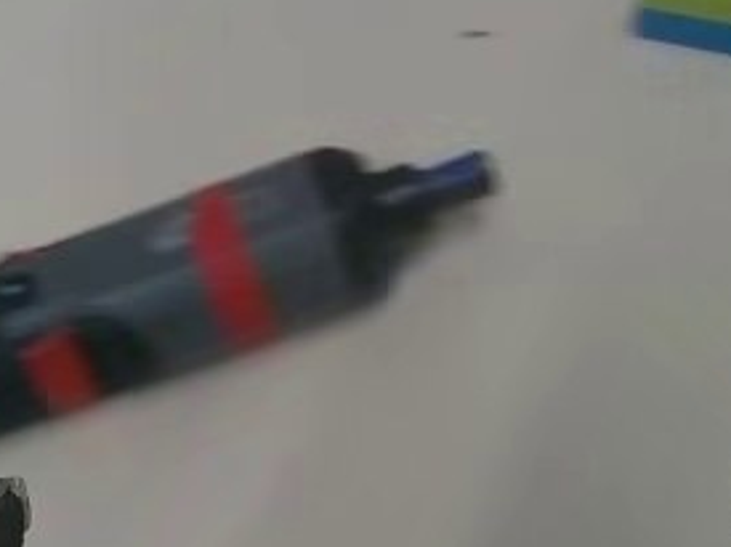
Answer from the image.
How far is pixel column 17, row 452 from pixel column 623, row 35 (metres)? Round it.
~0.17 m
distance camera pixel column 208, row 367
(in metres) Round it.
~0.22 m
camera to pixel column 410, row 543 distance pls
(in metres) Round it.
~0.19 m
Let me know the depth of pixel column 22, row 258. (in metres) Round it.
~0.21 m
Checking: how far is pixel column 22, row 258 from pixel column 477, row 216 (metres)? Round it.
~0.10 m
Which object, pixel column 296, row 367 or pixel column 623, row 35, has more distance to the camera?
pixel column 623, row 35
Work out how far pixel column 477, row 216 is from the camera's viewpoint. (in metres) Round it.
~0.24 m
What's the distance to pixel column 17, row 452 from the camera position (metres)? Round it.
~0.22 m
